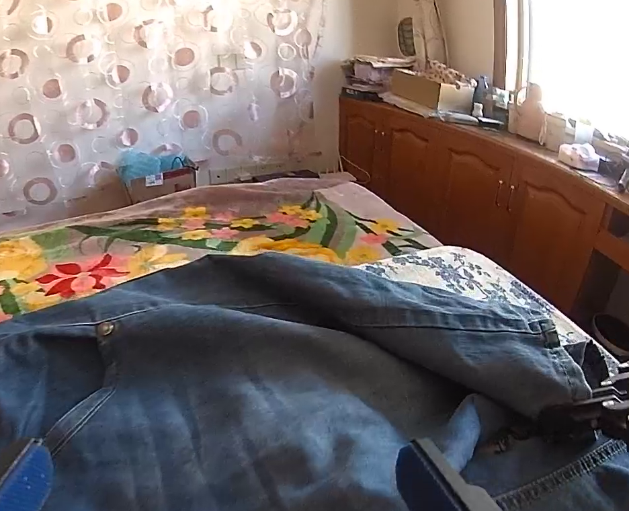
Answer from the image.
* **depth separation point (x=143, y=353) to point (x=167, y=130) (centimeters):** 158.7
* **distance between point (x=167, y=130) and point (x=30, y=126) (centimeters):** 65.5
* **point (x=168, y=273) observed depth (centimeters):** 32.4
* **depth of point (x=422, y=506) (centimeters):** 8.8
